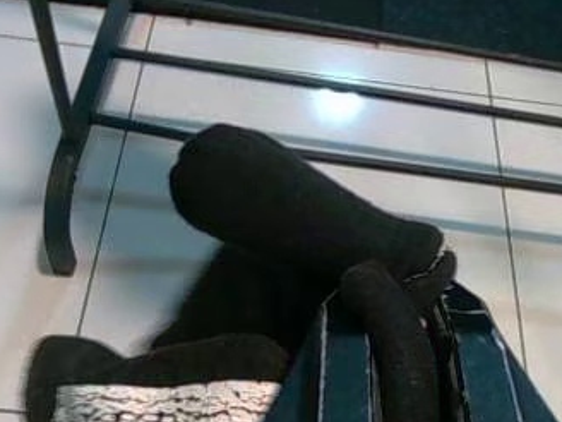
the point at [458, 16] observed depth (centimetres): 110
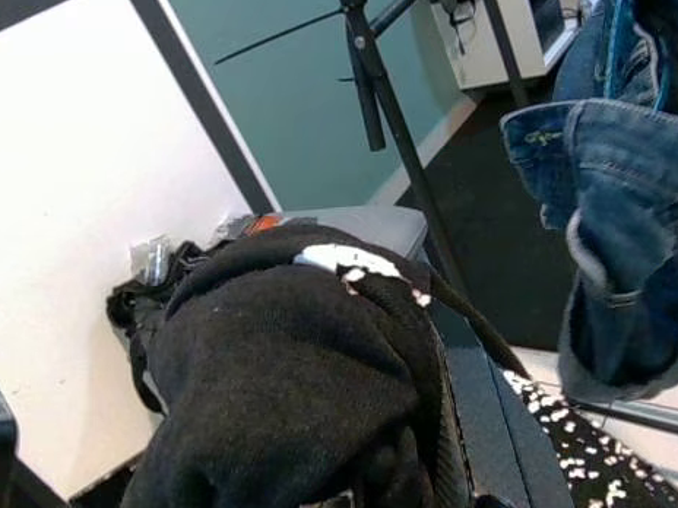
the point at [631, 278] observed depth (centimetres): 38
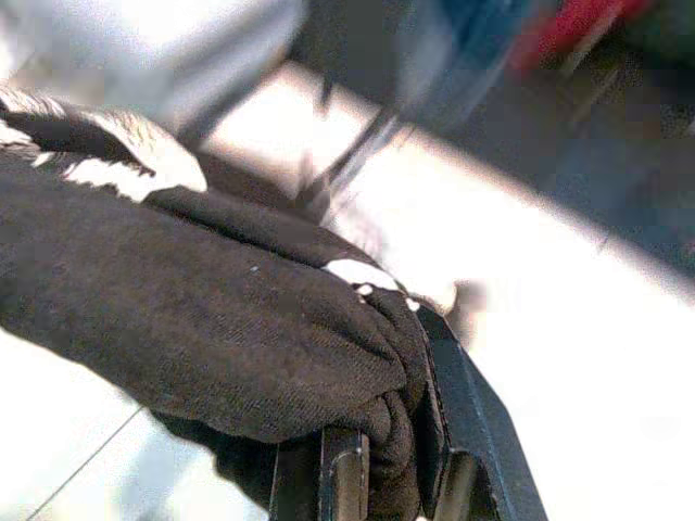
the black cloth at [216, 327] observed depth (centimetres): 7
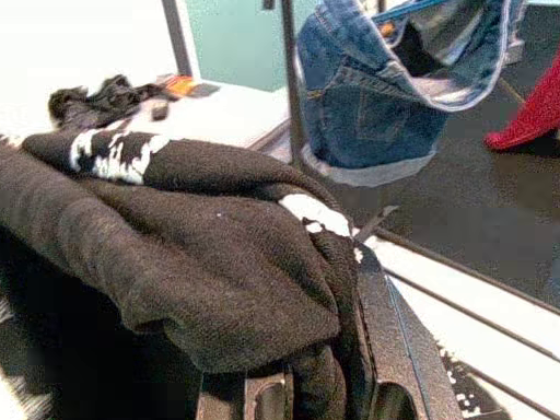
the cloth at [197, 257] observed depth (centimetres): 7
